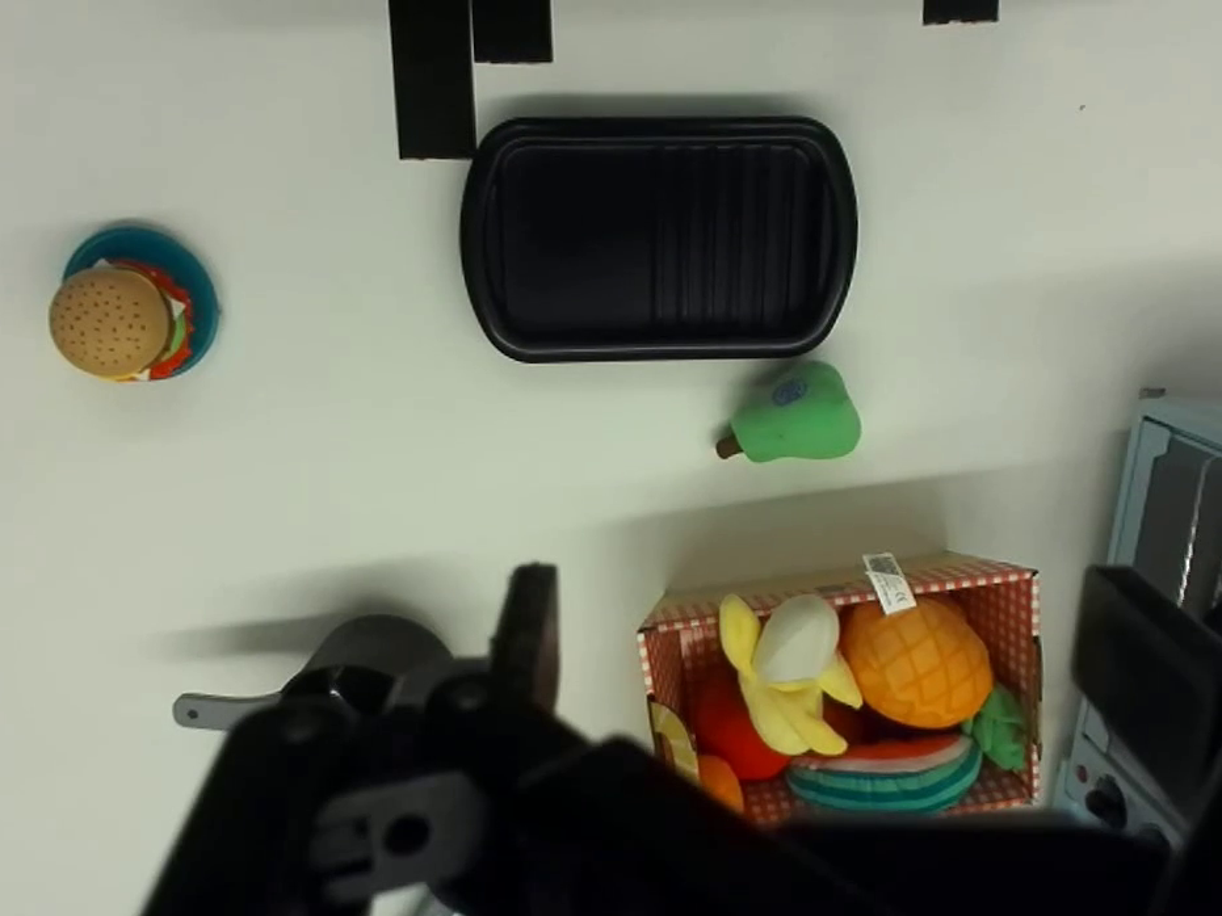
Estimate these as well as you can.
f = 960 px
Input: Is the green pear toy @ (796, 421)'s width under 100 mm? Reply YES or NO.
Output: YES
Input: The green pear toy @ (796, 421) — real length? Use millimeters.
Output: 80
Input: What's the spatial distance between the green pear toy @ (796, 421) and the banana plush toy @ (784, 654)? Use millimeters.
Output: 152
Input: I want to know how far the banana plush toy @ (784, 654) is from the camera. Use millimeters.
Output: 605
